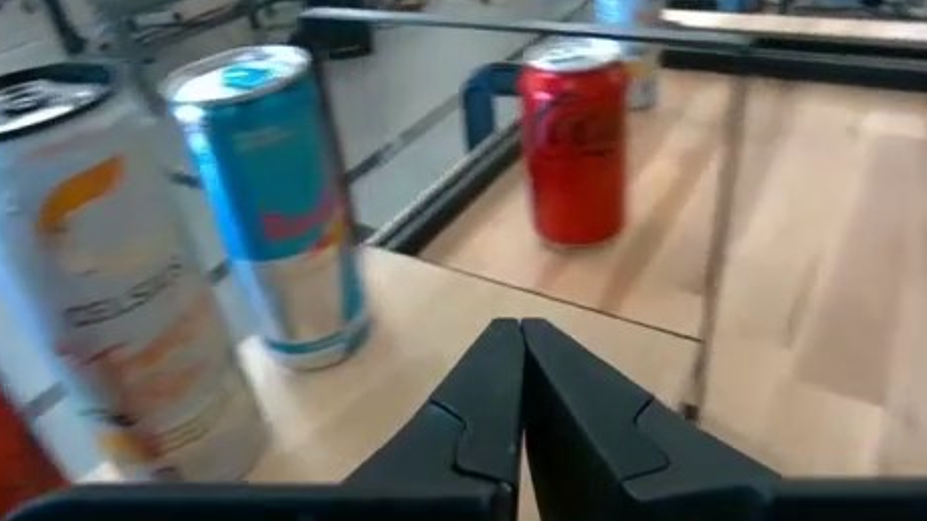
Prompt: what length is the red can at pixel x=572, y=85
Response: Around 0.126 metres

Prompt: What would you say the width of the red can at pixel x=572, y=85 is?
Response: Around 0.060 metres

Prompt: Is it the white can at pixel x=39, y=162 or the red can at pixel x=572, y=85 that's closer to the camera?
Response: The white can

